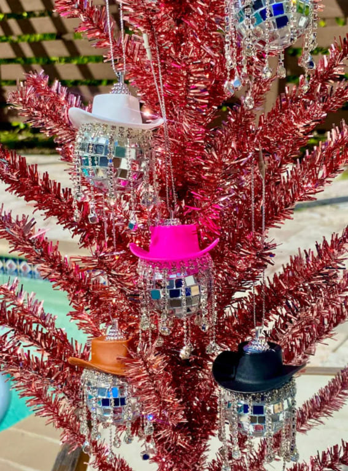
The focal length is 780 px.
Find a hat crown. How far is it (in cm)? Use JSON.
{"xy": [174, 241], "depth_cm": 64.4}
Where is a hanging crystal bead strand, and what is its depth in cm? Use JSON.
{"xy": [77, 174], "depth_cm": 63.7}
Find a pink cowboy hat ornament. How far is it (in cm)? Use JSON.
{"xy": [177, 281], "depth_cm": 63.1}
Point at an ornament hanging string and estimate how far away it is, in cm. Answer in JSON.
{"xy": [165, 125], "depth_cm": 65.7}
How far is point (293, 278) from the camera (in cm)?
73.3
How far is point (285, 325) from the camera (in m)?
0.77
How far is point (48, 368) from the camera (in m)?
0.76
